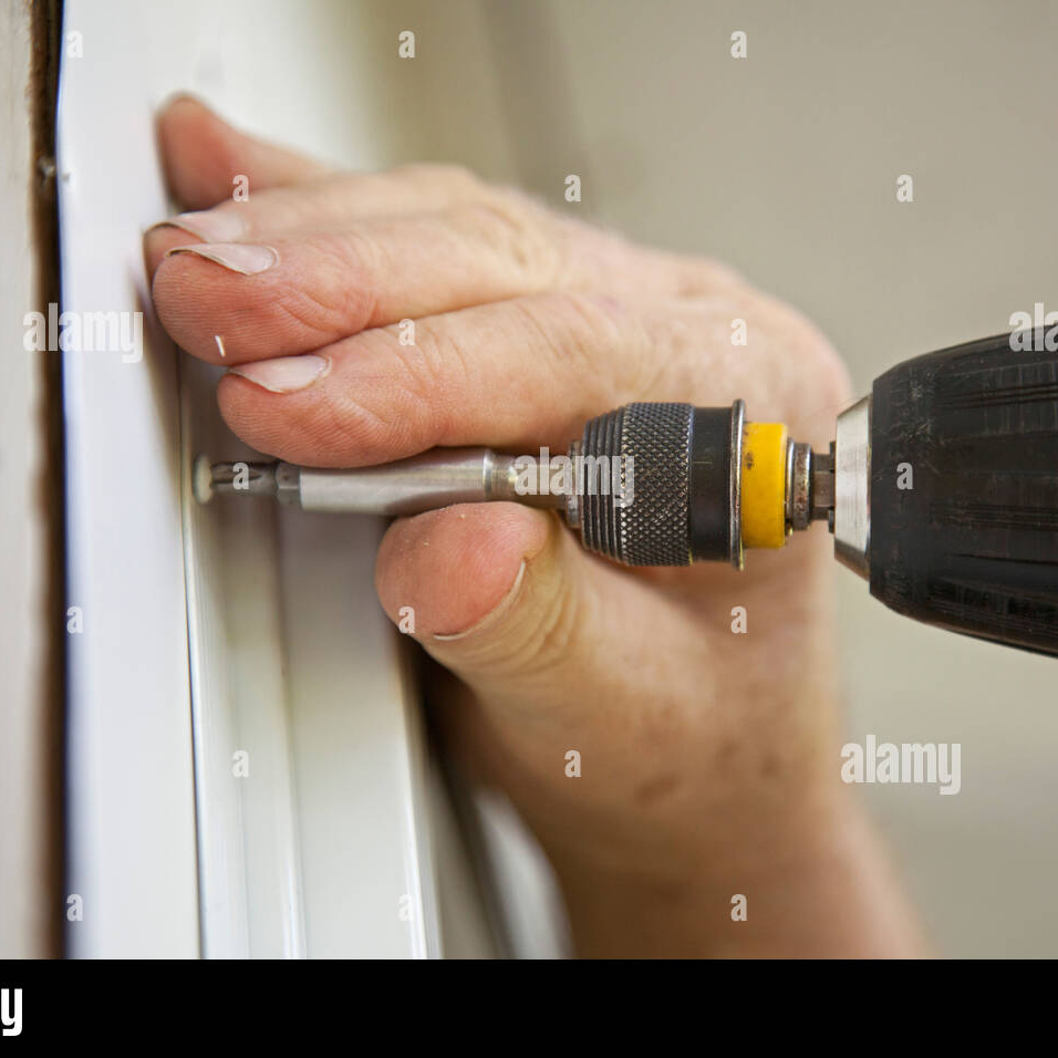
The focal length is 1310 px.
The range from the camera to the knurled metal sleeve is 6.1 inches.
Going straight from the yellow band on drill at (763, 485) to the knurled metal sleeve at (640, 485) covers 0.6 inches.
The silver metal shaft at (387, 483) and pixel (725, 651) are 3.1 inches apart.
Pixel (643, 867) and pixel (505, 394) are 3.8 inches apart.
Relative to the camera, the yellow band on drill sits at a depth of 6.1 inches.
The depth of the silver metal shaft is 6.5 inches.
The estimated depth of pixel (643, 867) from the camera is 9.0 inches.
